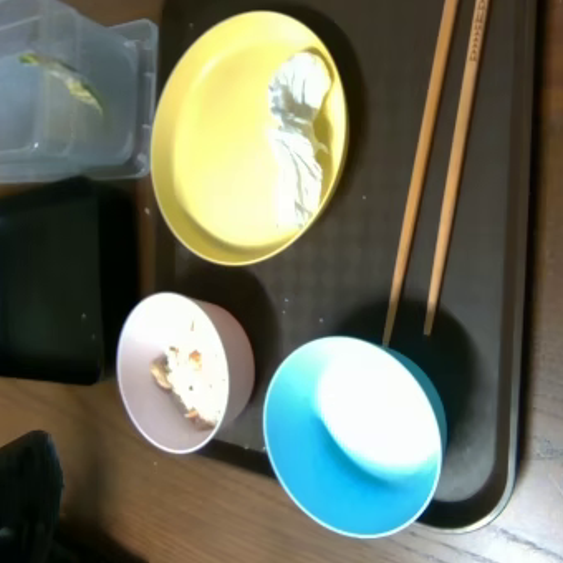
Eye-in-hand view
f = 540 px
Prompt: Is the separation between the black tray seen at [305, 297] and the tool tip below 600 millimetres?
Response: yep

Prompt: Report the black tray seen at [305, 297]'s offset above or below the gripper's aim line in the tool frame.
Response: down: 10.1 centimetres

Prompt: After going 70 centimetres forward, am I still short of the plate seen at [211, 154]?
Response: nope

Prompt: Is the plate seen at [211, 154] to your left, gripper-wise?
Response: yep

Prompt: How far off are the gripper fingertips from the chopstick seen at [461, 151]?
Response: around 26.8 centimetres

